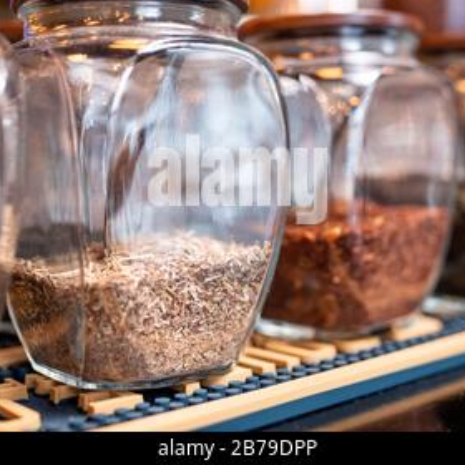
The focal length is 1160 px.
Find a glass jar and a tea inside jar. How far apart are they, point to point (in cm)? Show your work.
Glass jar: at (145, 180), depth ≈ 53.2 cm
Tea inside jar: at (143, 309), depth ≈ 50.8 cm
Difference in the image plane ≈ 5.7 cm
Depth difference = 53.2 − 50.8 = 2.4 cm
Distance = √(difference in the image plane² + depth difference²) = √(5.7² + 2.4²) = 6.2 cm
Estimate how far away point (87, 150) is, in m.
0.511
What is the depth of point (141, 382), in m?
0.514
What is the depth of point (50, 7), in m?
0.532
